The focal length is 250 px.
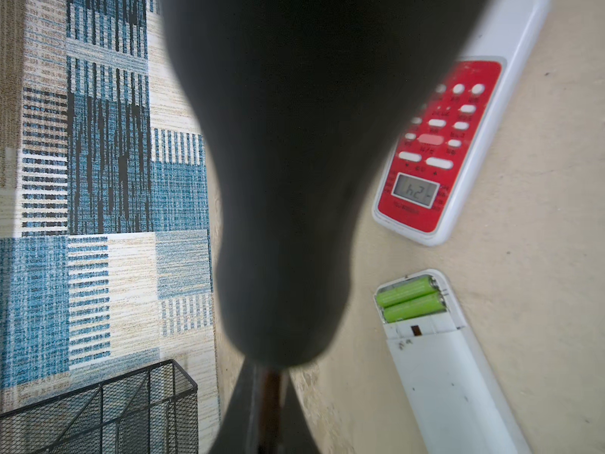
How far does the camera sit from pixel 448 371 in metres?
0.18

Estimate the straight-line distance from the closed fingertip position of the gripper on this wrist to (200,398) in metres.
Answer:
0.54

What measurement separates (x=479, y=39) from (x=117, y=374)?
2.024 feet

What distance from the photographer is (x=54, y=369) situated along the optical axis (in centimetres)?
36.9

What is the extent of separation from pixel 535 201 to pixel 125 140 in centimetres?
59.2

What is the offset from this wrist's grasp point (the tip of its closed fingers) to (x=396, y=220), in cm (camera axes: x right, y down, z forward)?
(8.1, -5.3, 10.0)

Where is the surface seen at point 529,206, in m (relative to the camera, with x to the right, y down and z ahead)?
(0.119, -0.010, 0.156)

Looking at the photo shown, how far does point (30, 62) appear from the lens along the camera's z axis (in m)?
0.38

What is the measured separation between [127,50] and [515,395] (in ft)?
2.39

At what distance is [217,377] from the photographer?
507 millimetres

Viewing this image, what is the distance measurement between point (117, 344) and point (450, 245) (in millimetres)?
535

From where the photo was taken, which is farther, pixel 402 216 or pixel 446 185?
pixel 402 216

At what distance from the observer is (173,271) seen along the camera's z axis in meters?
0.50

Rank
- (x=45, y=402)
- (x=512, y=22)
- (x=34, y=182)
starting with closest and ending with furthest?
(x=512, y=22), (x=45, y=402), (x=34, y=182)

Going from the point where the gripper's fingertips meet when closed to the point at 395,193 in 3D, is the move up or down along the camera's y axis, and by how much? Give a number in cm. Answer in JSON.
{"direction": "up", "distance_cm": 7.1}

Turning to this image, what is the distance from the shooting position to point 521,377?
16.3cm

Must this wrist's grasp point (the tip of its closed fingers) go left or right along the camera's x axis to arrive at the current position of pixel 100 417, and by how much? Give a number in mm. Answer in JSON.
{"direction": "left", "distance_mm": 316}

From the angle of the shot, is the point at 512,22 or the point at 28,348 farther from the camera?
the point at 28,348

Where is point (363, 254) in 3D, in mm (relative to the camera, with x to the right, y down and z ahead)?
(51, 22, 235)

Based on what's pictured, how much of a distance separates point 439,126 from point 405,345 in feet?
0.47

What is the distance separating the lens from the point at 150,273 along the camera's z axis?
1.551 feet

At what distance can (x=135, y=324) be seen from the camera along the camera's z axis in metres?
0.45

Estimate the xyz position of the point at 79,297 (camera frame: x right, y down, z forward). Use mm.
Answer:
(-393, 118, 398)

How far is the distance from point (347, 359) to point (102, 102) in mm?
589

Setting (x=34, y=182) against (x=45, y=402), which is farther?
(x=34, y=182)

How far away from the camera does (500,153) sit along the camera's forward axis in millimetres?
164

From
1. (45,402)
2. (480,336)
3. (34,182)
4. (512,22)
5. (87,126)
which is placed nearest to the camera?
(512,22)
